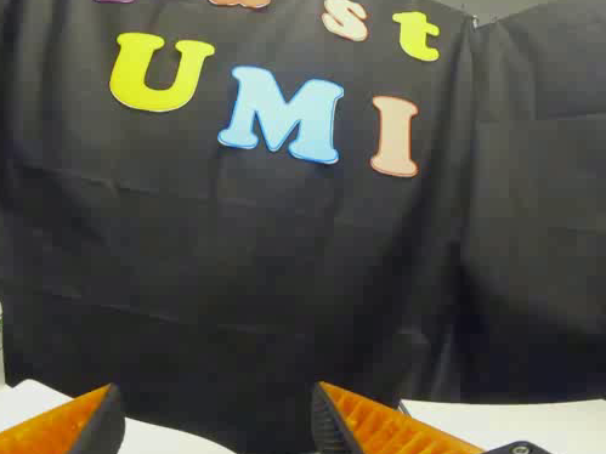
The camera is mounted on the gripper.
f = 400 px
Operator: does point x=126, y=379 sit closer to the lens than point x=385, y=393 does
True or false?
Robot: True
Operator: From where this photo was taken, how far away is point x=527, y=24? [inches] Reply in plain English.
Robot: Close to 43.9in.
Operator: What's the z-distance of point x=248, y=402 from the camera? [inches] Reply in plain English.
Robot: Its depth is about 44.4in.
